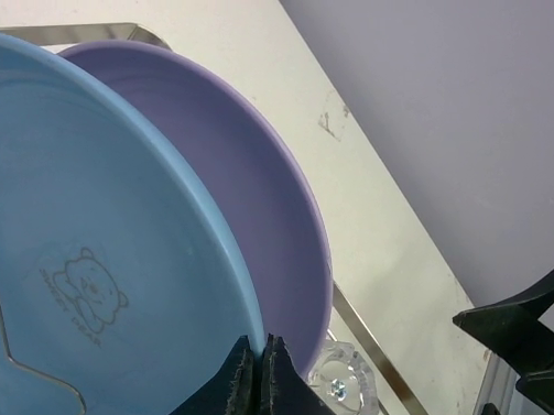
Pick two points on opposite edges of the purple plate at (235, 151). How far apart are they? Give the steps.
Real size: about 14.2 cm
Edge pixels: (130, 42), (329, 311)
Size in pixels = sqrt((329 - 130)^2 + (311 - 42)^2) = 335 px
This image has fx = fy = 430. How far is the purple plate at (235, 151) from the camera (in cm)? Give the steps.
Depth = focal length * real size / size in pixels = 430 * 14.2 / 335 = 18.2 cm
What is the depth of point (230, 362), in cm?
11.5
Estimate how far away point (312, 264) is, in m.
0.19
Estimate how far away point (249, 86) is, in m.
0.53
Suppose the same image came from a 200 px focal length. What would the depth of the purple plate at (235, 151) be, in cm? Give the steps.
Depth = focal length * real size / size in pixels = 200 * 14.2 / 335 = 8.5 cm
